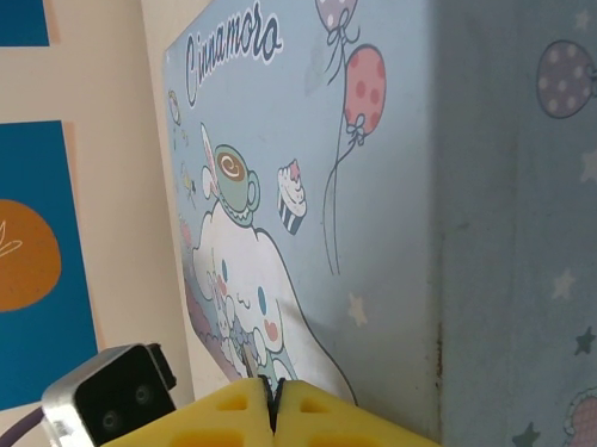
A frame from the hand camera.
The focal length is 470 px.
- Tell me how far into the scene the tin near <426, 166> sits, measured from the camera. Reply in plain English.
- About 6.3 cm from the camera.
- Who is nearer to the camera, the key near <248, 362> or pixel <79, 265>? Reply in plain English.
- Pretty sure it's the key near <248, 362>.
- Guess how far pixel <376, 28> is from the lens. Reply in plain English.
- It's about 6.7 cm away.
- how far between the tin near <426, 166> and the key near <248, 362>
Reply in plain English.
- They're about 10.0 cm apart.
